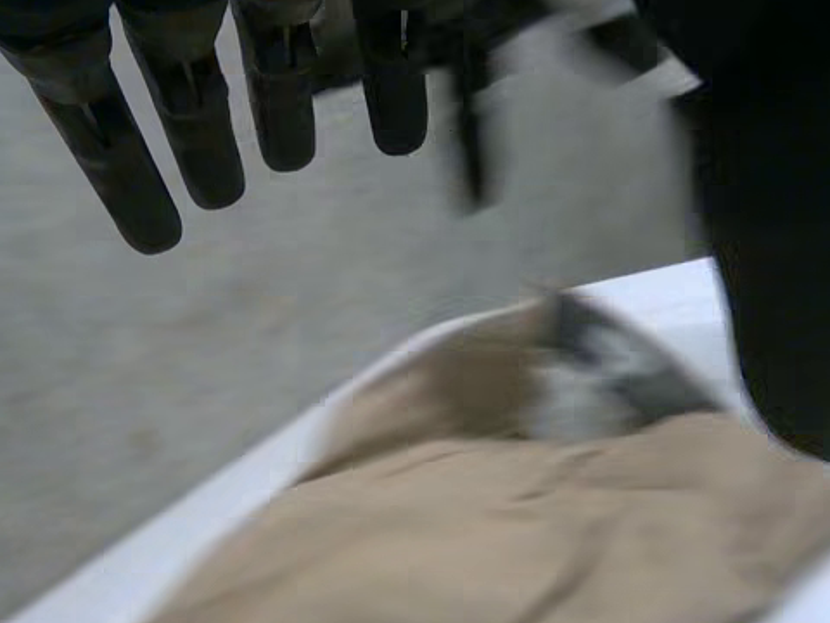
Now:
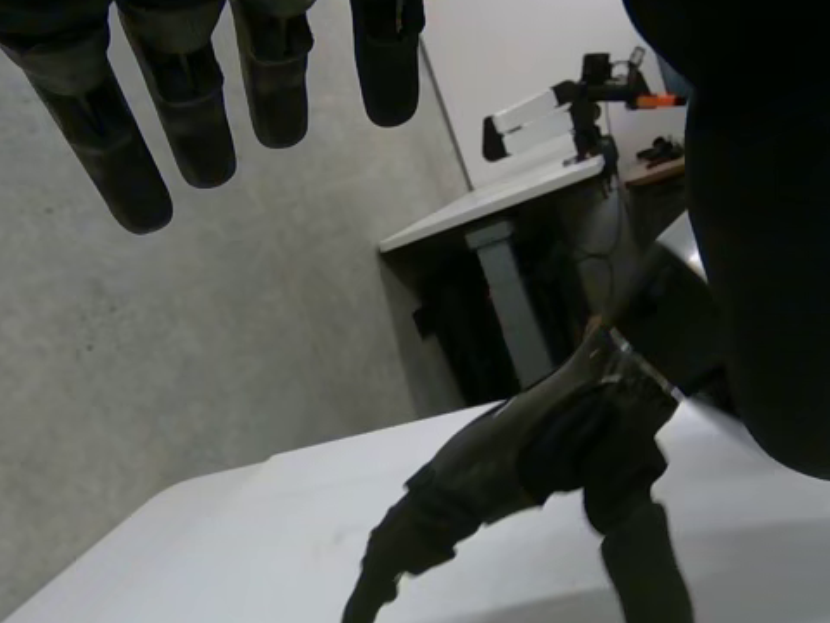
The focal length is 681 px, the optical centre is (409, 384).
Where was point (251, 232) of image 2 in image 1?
[525, 76]
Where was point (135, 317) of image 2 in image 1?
[407, 162]
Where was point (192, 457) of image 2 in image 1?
[456, 301]
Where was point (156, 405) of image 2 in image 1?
[424, 248]
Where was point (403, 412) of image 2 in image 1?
hidden
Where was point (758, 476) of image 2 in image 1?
out of view
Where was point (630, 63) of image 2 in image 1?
out of view
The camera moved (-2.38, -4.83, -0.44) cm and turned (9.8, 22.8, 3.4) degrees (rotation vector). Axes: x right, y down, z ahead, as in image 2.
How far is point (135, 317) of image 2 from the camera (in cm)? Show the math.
In image 1: (407, 162)
Lens distortion: small
Without the rotation = (407, 162) rotated by (-9.8, -22.8, -3.4) degrees = (115, 282)
Disparity in y = 282 − 317 = -35 px
Pixels from centre = 282 − 384 = -102 px
Depth = (focal length × move down − pixels from centre × move ahead) ÷ disparity = (681 × (-4.83) − (-102) × (-0.44)) ÷ (-35) = (-3289.23 − 44.88) ÷ (-35) = -3334.11 ÷ (-35) = 95.3 cm
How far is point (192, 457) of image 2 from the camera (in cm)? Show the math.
In image 1: (456, 301)
Lens distortion: small
Without the rotation = (456, 301) rotated by (-9.8, -22.8, -3.4) degrees = (175, 424)
Disparity in y = 424 − 457 = -33 px
Pixels from centre = 424 − 384 = 40 px
Depth = (focal length × move down − pixels from centre × move ahead) ÷ disparity = (681 × (-4.83) − 40 × (-0.44)) ÷ (-33) = (-3289.23 − (-17.6)) ÷ (-33) = -3271.63 ÷ (-33) = 99.1 cm
